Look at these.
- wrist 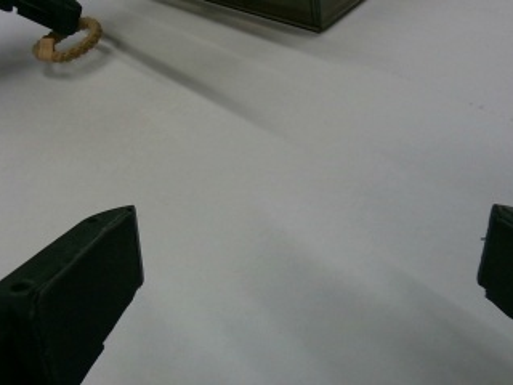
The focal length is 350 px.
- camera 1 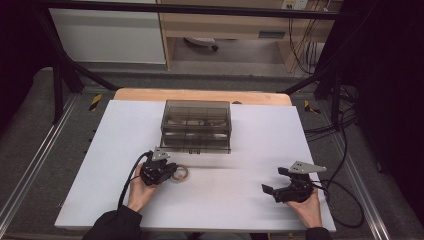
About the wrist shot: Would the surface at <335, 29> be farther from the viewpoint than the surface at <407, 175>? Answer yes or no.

yes

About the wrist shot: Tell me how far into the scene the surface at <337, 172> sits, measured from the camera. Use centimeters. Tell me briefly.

16.2 cm from the camera.

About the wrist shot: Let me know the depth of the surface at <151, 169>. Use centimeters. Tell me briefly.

I'd say 19.3 cm.

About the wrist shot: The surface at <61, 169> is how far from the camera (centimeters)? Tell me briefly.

Estimated at 21.1 cm.

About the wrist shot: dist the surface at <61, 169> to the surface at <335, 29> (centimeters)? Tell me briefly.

Approximately 20.0 cm.

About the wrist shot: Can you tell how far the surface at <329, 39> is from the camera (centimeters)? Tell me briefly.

Its depth is about 23.5 cm.

